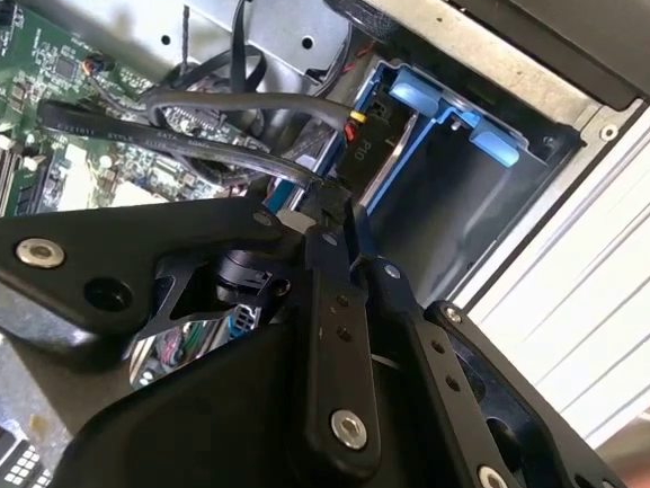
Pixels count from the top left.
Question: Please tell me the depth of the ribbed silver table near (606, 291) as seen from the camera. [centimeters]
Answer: around 34.3 cm

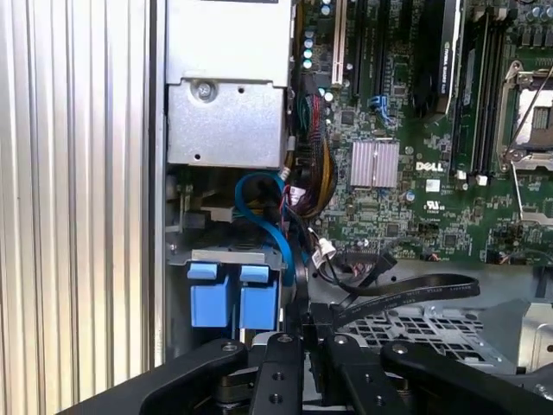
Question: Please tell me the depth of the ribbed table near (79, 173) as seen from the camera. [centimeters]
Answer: around 35.6 cm

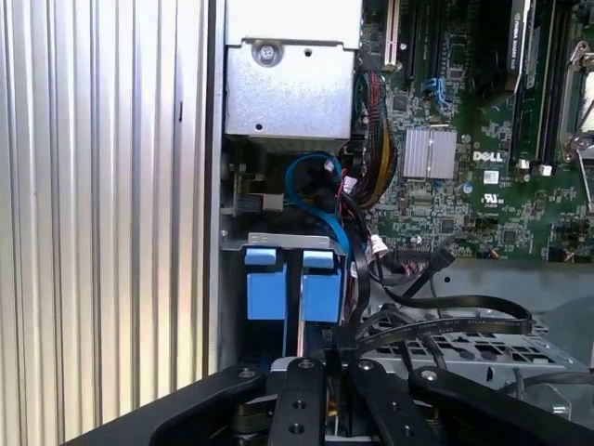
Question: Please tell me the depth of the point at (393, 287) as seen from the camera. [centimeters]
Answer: around 33.6 cm

